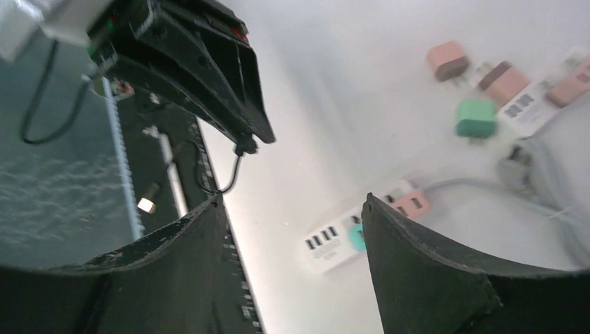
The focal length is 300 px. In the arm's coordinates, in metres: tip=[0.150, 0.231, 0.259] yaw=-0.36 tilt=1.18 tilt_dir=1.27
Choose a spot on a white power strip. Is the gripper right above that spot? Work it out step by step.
White power strip: at (332, 243)
Spot straight below the gripper: (320, 232)
Error right in the picture ≈ 0.015 m
Error up in the picture ≈ -0.014 m
Picture right, in the arm's axes = (cos(yaw), sin(yaw)) = (cos(-0.36), sin(-0.36)) = (0.936, -0.352)
Picture up, in the arm's axes = (-sin(yaw), cos(yaw)) = (0.352, 0.936)
Move = error right × picture right + error up × picture up = 0.015 × (0.936, -0.352) + (-0.014) × (0.352, 0.936) = (0.009, -0.018) m
Goal = tip + move = (0.150, 0.231) + (0.009, -0.018) = (0.159, 0.213) m
Length of the move = √(0.009² + (-0.018)²) = 0.02012 m
Lined up (within 0.02 m)? 0.02012 ≥ 0.02, so no
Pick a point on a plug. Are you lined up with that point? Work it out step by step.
Plug: at (476, 111)
Spot straight below the gripper: (320, 232)
Error right in the picture ≈ 0.208 m
Error up in the picture ≈ 0.154 m
Picture right, in the arm's axes = (cos(yaw), sin(yaw)) = (cos(-0.36), sin(-0.36)) = (0.936, -0.352)
Picture up, in the arm's axes = (-sin(yaw), cos(yaw)) = (0.352, 0.936)
Move = error right × picture right + error up × picture up = 0.208 × (0.936, -0.352) + 0.154 × (0.352, 0.936) = (0.249, 0.071) m
Goal = tip + move = (0.150, 0.231) + (0.249, 0.071) = (0.399, 0.302) m
Length of the move = √(0.249² + 0.071²) = 0.259 m
Lined up (within 0.02 m)? 0.259 ≥ 0.02, so no
